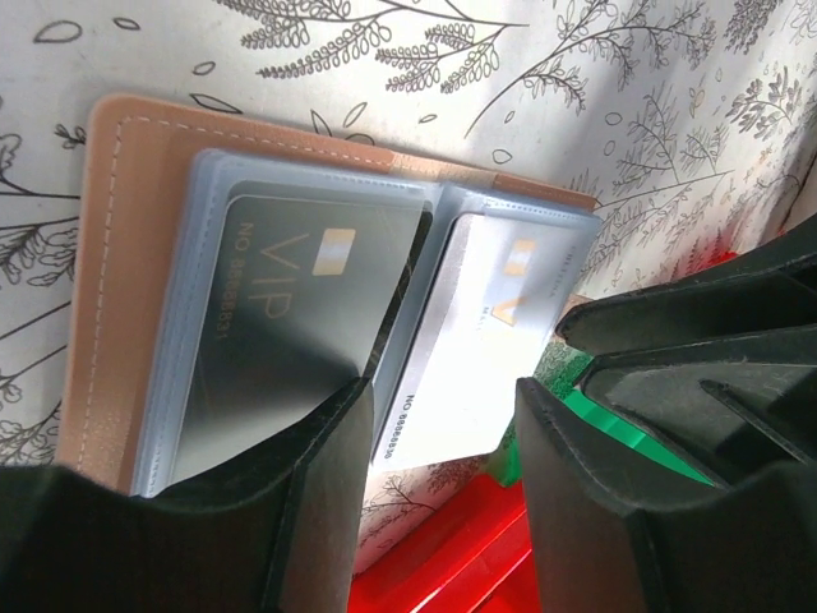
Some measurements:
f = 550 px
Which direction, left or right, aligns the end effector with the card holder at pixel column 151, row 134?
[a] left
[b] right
a
